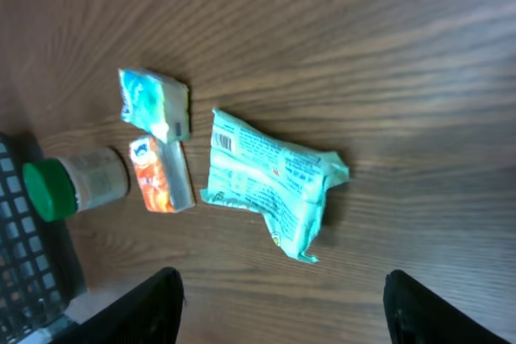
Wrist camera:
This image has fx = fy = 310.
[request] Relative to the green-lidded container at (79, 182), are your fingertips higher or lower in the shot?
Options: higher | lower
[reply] lower
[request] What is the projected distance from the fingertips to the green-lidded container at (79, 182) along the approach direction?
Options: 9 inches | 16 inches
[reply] 9 inches
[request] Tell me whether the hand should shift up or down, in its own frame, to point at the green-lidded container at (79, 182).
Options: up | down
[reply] down
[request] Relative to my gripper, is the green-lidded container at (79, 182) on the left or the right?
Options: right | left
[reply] left
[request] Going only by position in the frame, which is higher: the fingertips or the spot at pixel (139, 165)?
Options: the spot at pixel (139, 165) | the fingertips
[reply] the spot at pixel (139, 165)
